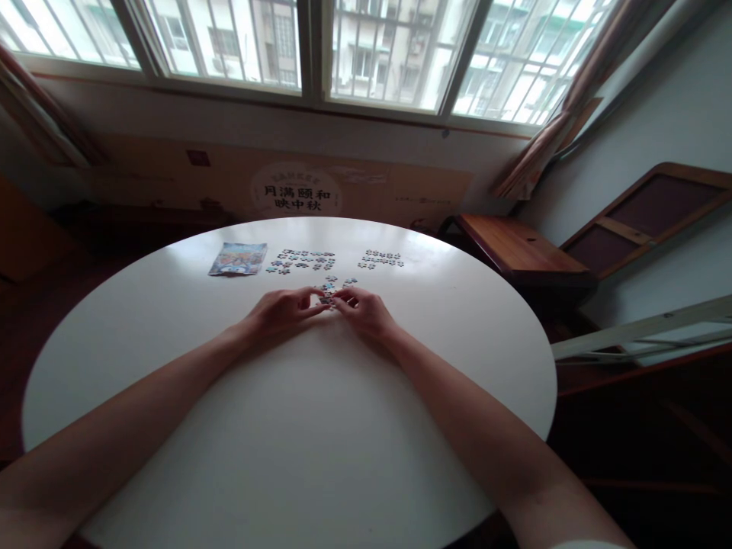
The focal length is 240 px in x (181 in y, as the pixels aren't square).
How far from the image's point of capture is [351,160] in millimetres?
1361

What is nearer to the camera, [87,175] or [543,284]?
[543,284]

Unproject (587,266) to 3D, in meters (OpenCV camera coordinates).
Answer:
(1.063, -0.051, 1.151)

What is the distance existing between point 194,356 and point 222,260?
0.963ft

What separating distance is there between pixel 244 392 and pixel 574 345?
1.060 metres

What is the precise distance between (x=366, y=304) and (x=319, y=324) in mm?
96

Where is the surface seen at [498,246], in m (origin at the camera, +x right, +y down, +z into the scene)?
(0.660, -0.186, 1.197)

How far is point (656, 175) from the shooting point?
97.6 cm

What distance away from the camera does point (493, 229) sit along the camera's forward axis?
4.442 feet

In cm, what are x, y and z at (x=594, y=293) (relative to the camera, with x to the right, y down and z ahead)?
(107.6, 12.0, 113.1)

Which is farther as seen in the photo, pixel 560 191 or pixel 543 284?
pixel 560 191

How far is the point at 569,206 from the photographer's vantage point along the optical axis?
1.302 m

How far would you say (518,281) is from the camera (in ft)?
3.644

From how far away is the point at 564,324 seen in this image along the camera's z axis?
125.4cm

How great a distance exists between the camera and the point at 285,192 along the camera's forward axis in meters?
1.463

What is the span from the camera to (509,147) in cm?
138.3

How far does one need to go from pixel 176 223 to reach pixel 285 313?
68.31 inches

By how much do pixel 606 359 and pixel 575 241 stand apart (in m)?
0.776

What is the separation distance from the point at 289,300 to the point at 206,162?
1.485m

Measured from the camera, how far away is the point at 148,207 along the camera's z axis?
1458 millimetres
